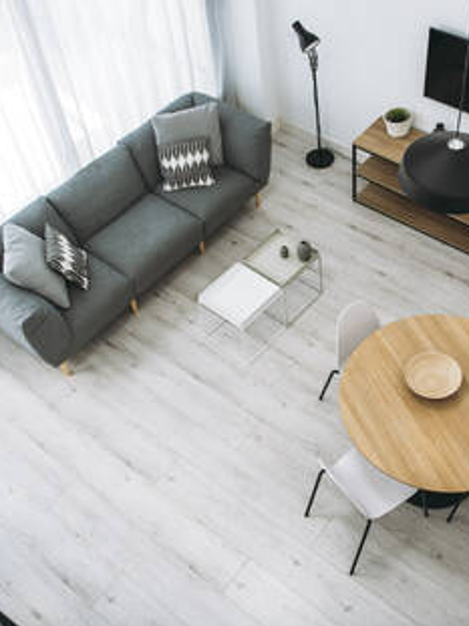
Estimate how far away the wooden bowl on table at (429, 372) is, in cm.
358.6
